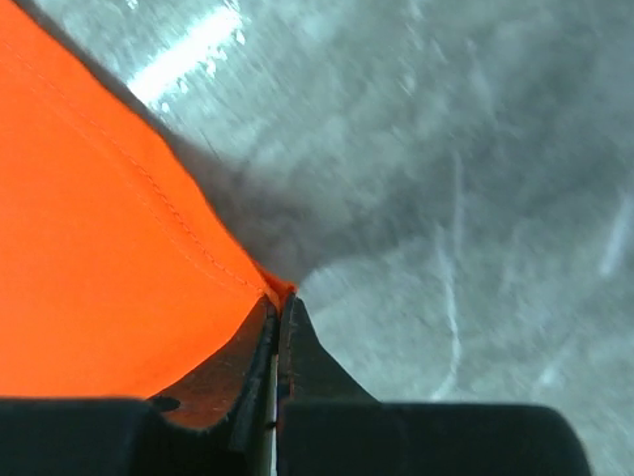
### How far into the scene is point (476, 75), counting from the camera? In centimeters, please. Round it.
About 13 cm

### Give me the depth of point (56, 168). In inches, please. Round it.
About 6 in

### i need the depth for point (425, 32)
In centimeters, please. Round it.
About 13 cm

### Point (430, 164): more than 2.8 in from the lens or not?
Yep

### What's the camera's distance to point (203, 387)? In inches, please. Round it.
About 3 in

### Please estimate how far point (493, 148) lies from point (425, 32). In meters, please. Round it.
About 0.04 m

